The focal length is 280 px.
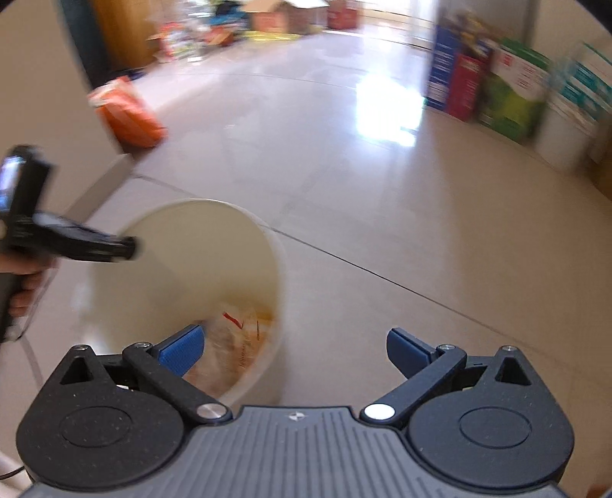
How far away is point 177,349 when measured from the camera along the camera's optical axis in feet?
0.32

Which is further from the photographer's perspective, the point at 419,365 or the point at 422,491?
the point at 419,365

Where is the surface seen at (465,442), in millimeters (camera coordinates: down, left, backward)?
(37, -31, -43)

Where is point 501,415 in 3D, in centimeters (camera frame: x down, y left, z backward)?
(3.6, -4.4, -4.7)

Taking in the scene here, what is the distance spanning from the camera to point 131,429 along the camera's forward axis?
0.04 m

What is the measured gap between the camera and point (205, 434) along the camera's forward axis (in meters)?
0.05

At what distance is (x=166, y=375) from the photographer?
69 mm

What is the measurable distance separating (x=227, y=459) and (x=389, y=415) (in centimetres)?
3.6

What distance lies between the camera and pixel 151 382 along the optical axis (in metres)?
0.07

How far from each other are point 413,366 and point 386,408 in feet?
0.15

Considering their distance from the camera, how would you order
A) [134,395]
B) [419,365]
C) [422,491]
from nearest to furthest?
[422,491]
[134,395]
[419,365]

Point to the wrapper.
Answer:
(237, 344)

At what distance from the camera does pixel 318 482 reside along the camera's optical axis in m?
0.04

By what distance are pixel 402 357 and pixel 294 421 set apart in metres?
0.07

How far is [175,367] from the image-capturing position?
0.10 meters

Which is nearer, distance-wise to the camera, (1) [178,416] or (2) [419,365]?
(1) [178,416]

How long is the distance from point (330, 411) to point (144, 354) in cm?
6.2

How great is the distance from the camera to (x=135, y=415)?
48mm
